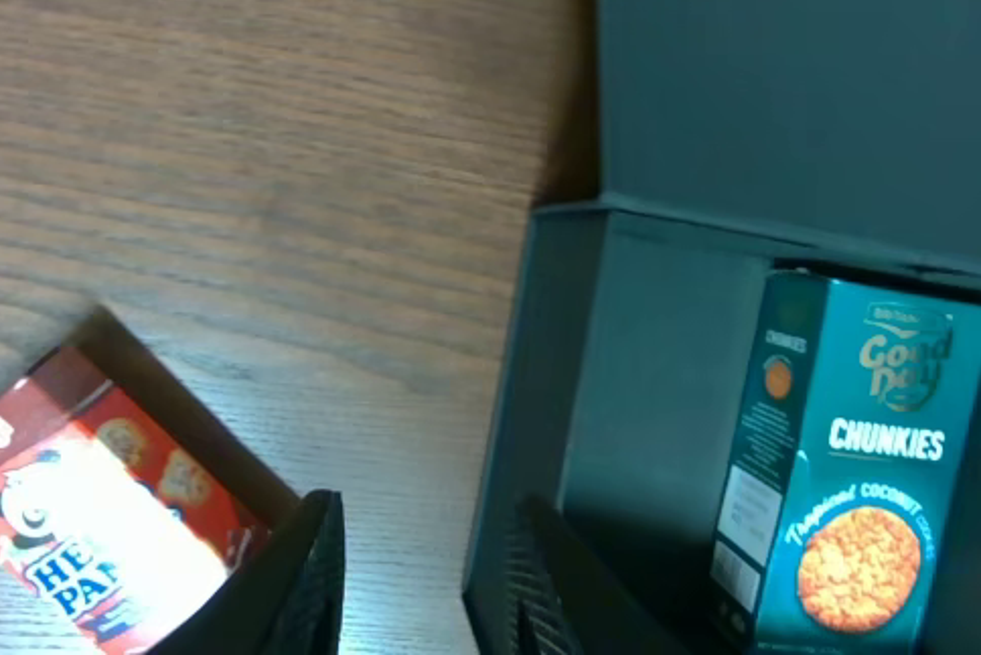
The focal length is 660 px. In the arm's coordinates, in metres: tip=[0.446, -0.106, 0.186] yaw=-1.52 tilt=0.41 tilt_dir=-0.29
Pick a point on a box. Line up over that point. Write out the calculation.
Box: at (63, 481)
Spot straight below the gripper: (354, 336)
Gap right in the image ≈ -0.107 m
Gap up in the image ≈ -0.047 m
Image right, in the arm's axes = (cos(yaw), sin(yaw)) = (cos(-1.52), sin(-1.52)) = (0.051, -0.999)
Image up, in the arm's axes = (-sin(yaw), cos(yaw)) = (0.999, 0.051)
Move = gap right * image right + gap up * image up = -0.107 * (0.051, -0.999) + (-0.047) * (0.999, 0.051) = (-0.052, 0.104) m
Goal = tip + move = (0.446, -0.106) + (-0.052, 0.104) = (0.394, -0.002) m
Distance to move = sqrt((-0.052)^2 + 0.104^2) = 0.116 m
Lined up already (within 0.02 m)? 0.116 >= 0.02, so no
